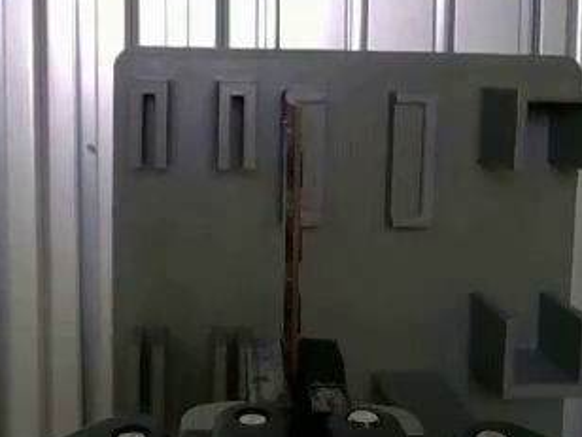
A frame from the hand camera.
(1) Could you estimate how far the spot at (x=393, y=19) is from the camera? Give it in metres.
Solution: 0.327
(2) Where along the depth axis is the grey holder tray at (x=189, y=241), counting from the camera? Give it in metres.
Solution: 0.326
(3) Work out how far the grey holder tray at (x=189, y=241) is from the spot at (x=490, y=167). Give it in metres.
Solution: 0.136
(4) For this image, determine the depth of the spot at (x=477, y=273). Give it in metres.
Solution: 0.347
